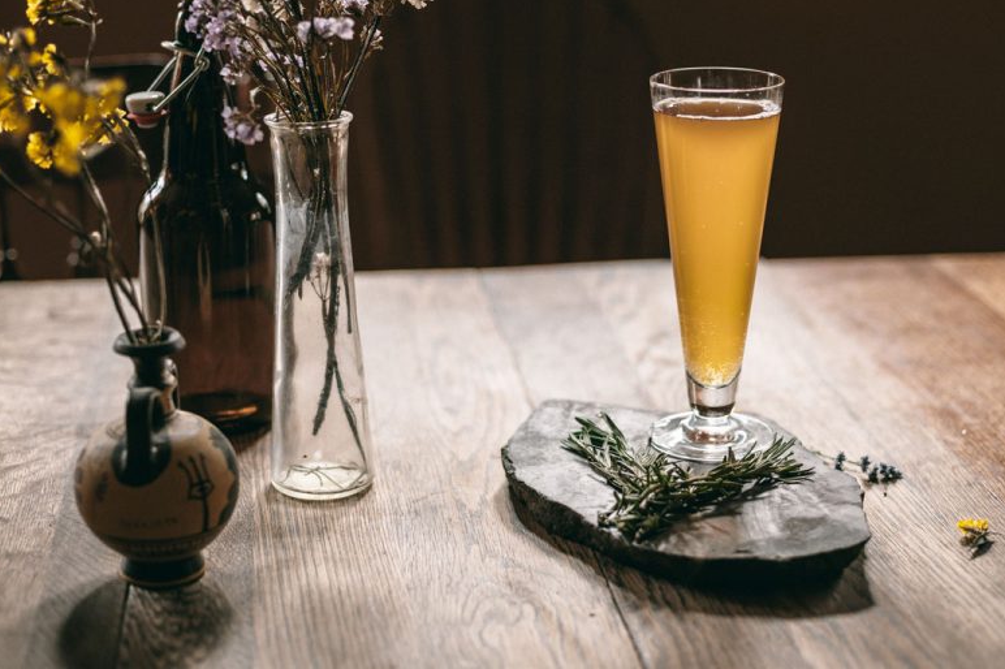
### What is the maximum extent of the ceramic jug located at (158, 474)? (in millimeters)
~112 millimeters

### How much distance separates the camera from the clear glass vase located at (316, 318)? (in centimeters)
~100.3 centimeters

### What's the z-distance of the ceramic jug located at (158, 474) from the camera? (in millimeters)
~889 millimeters

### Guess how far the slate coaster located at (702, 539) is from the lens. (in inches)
~36.9 inches

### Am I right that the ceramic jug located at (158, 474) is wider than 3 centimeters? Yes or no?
Yes

